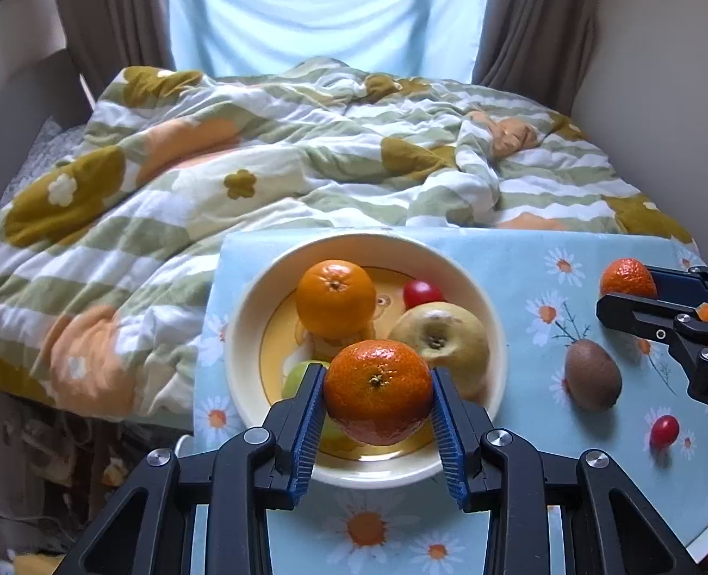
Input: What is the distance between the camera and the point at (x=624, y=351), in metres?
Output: 0.255 metres
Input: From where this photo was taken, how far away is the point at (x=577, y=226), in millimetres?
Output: 562 millimetres
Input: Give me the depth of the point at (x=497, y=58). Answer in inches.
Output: 41.8 inches
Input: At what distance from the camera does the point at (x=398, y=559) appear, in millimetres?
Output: 167 millimetres
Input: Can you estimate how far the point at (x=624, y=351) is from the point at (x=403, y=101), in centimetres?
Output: 92.9 centimetres
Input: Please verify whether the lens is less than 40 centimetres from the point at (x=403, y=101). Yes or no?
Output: no
